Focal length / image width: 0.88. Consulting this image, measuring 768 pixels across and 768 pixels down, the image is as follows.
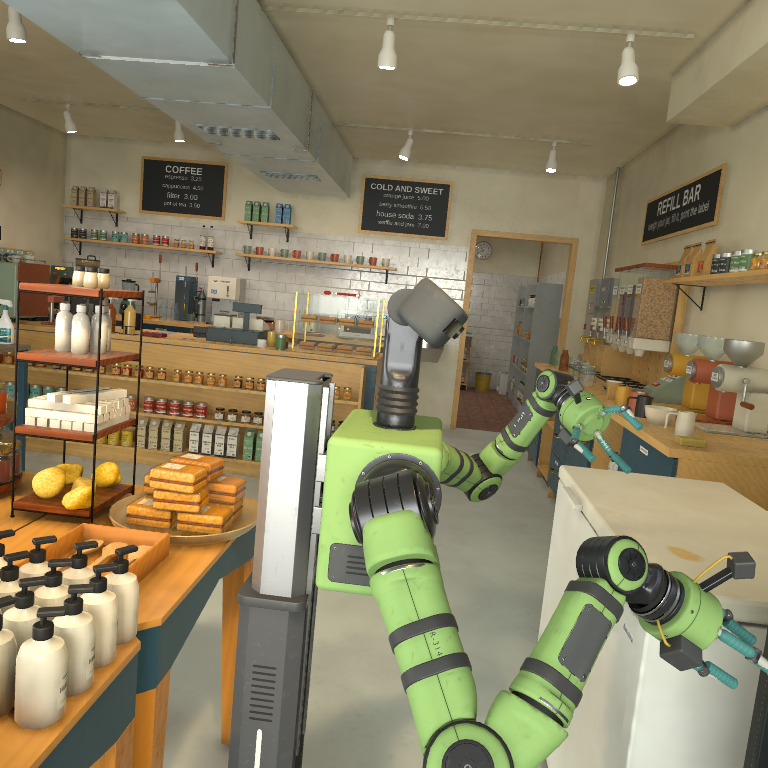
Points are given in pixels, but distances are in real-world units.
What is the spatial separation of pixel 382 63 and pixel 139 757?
3.252 meters

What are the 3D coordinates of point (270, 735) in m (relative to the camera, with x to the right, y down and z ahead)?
(-0.179, 0.554, 1.078)

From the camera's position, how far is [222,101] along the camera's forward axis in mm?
3844

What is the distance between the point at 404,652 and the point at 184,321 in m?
6.804

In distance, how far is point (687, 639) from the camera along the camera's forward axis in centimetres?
78.1

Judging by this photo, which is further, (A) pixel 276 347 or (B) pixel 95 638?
(A) pixel 276 347

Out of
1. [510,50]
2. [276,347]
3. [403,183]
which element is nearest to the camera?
[510,50]

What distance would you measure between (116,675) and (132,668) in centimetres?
6.9

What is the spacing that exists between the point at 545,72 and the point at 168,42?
7.373 feet

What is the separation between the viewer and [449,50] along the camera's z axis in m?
3.889

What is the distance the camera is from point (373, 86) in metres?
4.693

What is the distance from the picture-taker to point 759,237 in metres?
3.445

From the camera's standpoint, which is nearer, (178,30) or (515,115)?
(178,30)

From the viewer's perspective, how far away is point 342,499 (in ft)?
3.150

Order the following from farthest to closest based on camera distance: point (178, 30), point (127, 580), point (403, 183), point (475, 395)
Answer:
point (475, 395) → point (403, 183) → point (178, 30) → point (127, 580)

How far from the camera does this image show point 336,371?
15.967ft

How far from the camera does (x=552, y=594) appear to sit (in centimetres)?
222.1

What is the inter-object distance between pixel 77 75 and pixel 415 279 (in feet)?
11.832

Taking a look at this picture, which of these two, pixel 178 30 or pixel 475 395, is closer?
pixel 178 30

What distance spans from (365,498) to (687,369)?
9.715 ft

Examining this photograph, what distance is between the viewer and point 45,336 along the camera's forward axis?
5013 mm

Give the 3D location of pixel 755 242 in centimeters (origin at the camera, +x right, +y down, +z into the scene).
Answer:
(189.2, -72.1, 348.3)

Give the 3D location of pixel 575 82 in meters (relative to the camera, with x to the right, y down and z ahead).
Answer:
(1.182, -1.860, 4.221)
